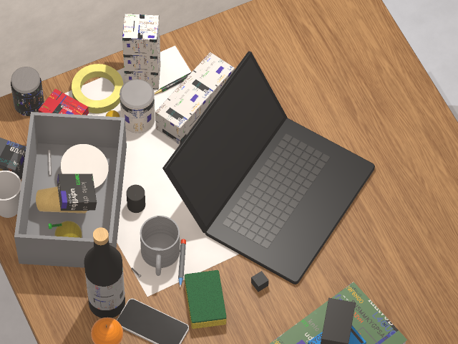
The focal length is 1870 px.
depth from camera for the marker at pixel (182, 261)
3.93 m.
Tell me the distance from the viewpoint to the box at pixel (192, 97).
4.05 m.
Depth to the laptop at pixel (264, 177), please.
4.03 m.
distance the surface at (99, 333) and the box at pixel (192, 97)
0.58 m.
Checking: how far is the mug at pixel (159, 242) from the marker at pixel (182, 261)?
0.07 m.
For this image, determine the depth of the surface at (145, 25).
3.99 m.
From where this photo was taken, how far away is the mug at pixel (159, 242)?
3.96 m.
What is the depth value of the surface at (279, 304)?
3.89 m.
